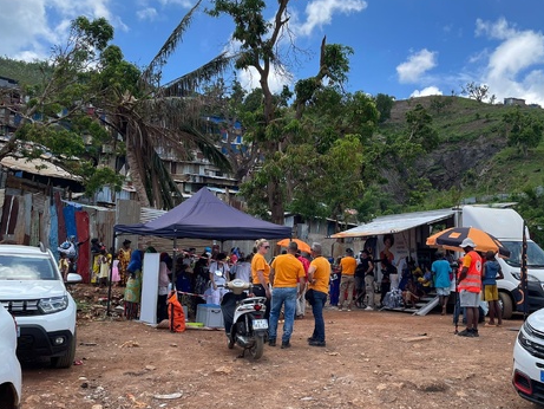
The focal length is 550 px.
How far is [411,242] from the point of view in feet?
53.0

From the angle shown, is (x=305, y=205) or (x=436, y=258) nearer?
(x=436, y=258)

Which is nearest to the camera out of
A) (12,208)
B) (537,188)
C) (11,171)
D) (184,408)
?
(184,408)

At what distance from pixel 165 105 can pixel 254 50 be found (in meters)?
3.17

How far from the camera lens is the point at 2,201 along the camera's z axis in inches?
610

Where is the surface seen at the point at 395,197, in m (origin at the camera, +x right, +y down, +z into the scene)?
(12.84, -0.67, 56.06)

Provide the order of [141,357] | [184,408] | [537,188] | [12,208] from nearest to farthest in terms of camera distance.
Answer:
[184,408], [141,357], [12,208], [537,188]

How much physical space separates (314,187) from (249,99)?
17.6 m

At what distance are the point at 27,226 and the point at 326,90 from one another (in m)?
9.47

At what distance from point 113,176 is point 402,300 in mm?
9080

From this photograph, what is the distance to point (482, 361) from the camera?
7515 mm

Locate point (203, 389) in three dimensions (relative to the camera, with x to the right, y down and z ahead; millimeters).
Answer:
(-763, 2068, 6108)

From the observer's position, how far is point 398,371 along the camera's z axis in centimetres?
690

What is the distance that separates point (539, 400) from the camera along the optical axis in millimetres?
4835

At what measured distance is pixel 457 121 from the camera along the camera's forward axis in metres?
76.2

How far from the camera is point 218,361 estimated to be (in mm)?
7602

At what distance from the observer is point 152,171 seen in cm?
1802

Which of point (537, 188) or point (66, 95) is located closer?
point (66, 95)

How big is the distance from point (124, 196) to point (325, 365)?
2492 centimetres

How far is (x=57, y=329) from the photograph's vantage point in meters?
6.49

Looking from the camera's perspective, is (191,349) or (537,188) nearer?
(191,349)

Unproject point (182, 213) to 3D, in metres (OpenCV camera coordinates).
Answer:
(-1.74, 0.18, 10.87)

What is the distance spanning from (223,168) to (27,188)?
25.5ft
